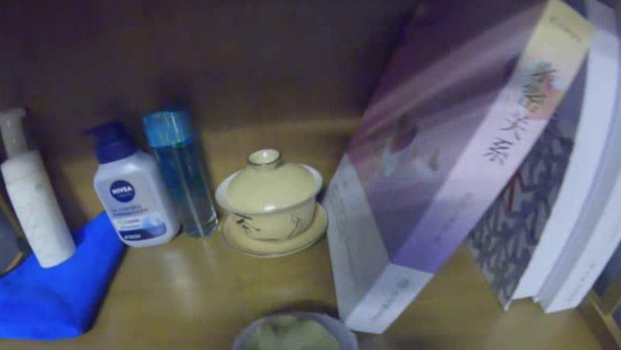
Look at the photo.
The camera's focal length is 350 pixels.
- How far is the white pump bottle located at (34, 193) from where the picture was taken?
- Around 24.1 cm
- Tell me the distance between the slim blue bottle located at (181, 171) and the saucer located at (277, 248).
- Around 10.5 cm
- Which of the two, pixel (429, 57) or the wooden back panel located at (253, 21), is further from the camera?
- The wooden back panel located at (253, 21)
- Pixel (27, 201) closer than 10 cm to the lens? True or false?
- False
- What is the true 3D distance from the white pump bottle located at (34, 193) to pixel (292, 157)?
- Around 24.3 cm
